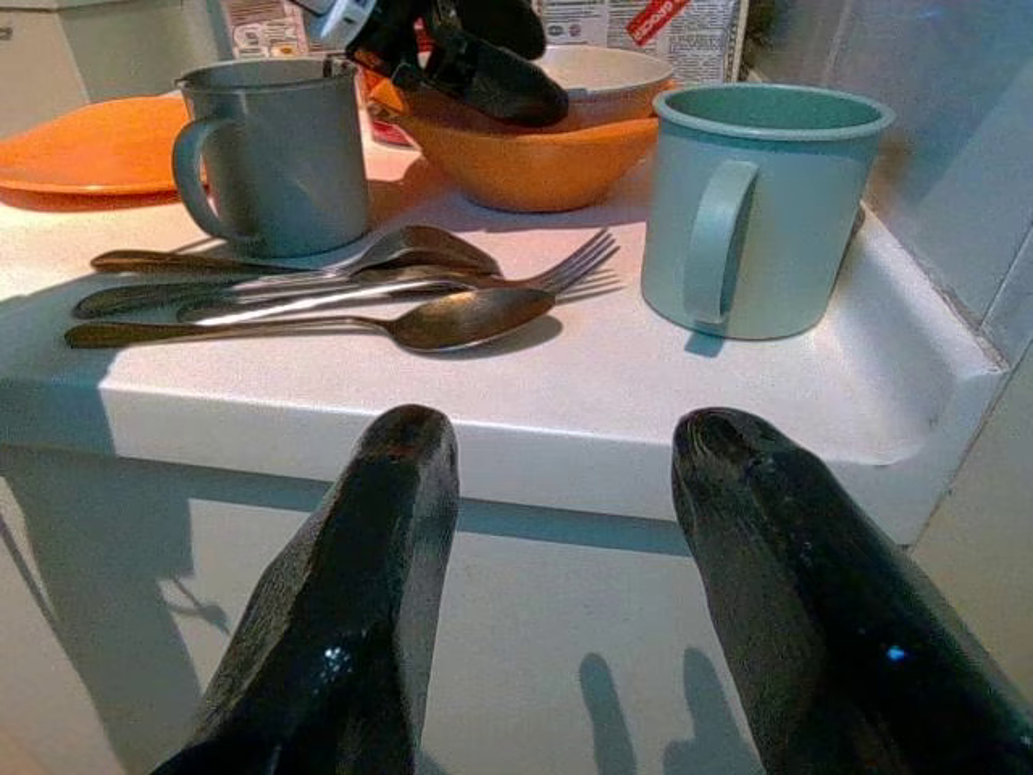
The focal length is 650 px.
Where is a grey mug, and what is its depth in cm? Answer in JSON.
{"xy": [280, 154], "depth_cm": 29.6}
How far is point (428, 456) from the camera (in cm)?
8.2
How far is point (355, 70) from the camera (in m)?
0.307
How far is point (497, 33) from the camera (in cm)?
28.7
